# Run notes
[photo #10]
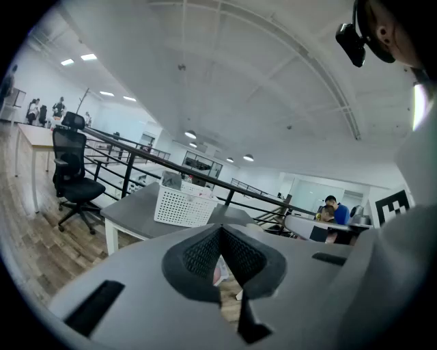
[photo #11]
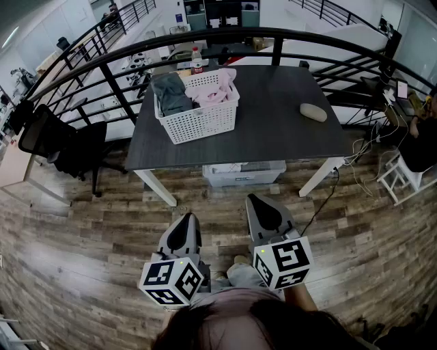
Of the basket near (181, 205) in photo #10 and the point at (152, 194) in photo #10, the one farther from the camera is the point at (152, 194) in photo #10.
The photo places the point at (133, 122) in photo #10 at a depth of 4.23 m.
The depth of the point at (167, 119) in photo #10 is 4.27 m.
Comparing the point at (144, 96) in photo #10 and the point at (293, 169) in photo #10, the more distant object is the point at (293, 169) in photo #10.
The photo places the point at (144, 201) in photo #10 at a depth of 0.62 m.
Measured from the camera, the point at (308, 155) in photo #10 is 3.08 m away.
